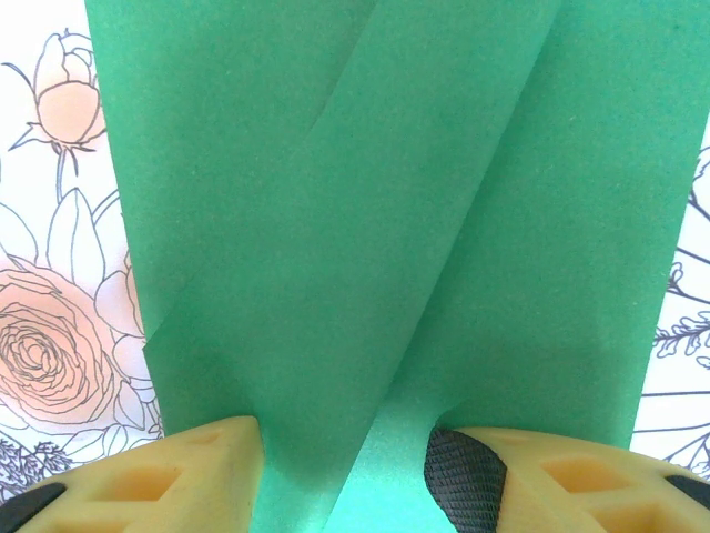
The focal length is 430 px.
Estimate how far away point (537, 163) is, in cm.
6.1
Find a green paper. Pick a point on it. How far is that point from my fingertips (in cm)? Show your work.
Where the fingertips would meet: at (363, 431), depth ≈ 9.3 cm
Green paper: at (306, 147), depth ≈ 6.3 cm
Ahead = object depth − fingertip depth = 6.3 − 9.3 = -3.0 cm
Right of the fingertips ≈ -0.9 cm
Down from the fingertips ≈ -5.3 cm
Straight-line distance = √(ahead² + right² + down²) = √((-3.0)² + (-0.9)² + (-5.3)²) = 6.2 cm
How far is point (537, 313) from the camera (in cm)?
6.8
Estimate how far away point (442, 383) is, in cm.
7.3
